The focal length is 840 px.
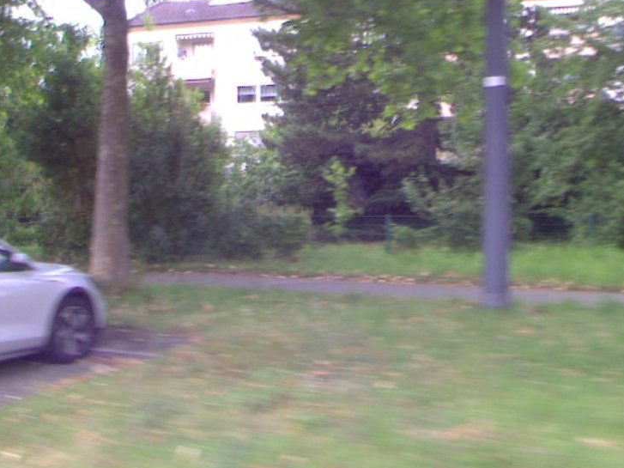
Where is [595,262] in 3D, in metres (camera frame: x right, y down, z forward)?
(5.77, 0.55, 17.42)

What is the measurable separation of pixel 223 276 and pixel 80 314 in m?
8.62

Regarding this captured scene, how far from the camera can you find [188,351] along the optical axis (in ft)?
27.3

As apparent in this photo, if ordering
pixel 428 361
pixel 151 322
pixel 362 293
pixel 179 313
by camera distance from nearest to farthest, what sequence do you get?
pixel 428 361 → pixel 151 322 → pixel 179 313 → pixel 362 293

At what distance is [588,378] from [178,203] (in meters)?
13.6

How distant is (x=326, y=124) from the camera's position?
31535 mm

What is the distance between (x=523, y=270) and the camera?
16.1 metres

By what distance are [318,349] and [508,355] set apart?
1818mm

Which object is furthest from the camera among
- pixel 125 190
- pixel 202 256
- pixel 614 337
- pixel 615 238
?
pixel 202 256

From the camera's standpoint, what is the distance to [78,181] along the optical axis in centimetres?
1907

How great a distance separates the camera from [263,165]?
1188 inches

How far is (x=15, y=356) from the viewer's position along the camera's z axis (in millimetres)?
7688

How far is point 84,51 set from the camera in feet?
63.1

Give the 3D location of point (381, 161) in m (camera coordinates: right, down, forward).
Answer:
(2.09, -2.14, 25.66)

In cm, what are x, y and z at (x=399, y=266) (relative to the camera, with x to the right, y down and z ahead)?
(172, 62, 1678)

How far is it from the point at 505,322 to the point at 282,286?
5.63 m

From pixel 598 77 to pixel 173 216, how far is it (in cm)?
1050

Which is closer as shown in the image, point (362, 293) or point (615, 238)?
point (362, 293)

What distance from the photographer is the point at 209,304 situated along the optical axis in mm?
12330

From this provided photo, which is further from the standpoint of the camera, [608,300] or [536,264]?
[536,264]

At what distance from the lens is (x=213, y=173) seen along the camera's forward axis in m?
22.1

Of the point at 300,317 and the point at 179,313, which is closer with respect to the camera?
the point at 300,317

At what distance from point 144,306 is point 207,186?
10.9 m
